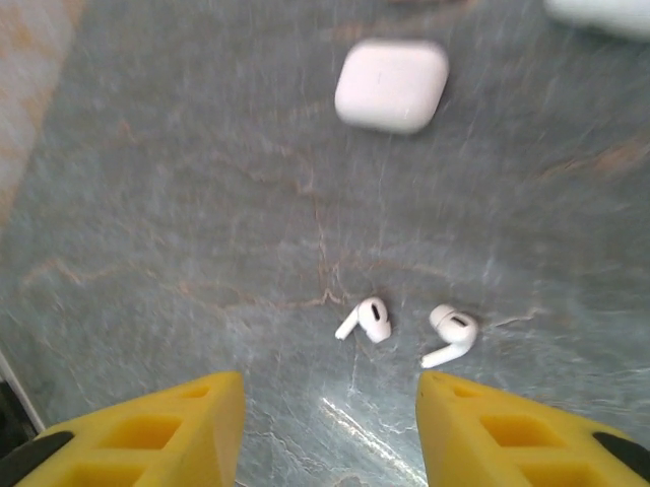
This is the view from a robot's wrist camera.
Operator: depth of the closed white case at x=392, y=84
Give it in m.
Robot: Around 0.202 m.
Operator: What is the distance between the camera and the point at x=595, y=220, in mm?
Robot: Approximately 165 mm.
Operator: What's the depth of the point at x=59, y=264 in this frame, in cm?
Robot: About 39.4 cm from the camera.
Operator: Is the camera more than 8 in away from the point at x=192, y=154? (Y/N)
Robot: Y
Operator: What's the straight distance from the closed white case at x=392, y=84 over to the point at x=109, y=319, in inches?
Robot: Somewhere around 11.6 in.
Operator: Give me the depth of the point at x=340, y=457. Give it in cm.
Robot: Roughly 20.9 cm from the viewpoint.
